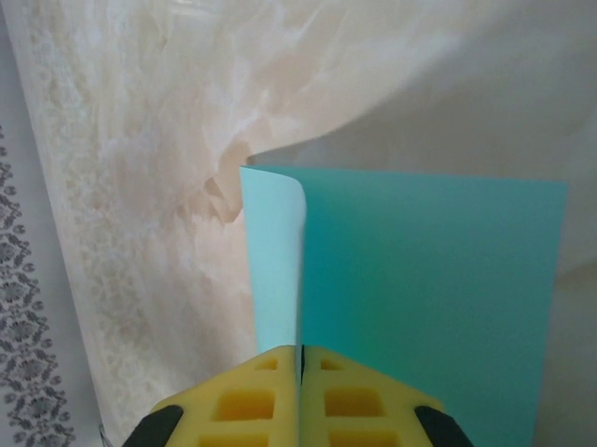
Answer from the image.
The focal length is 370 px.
the sheet at 429,279 depth: 9 centimeters
the spot at 62,98/the spot at 478,236 farther from lens: The spot at 62,98
estimated depth of the spot at 43,399: 54 centimeters
foreground pick, the spot at 324,119 vs the spot at 247,234: The spot at 324,119
estimated depth of the spot at 485,372: 8 centimeters
camera-to-spot at 472,420 distance: 8 centimeters
the spot at 43,399 / the sheet at 429,279 distance: 66 centimeters
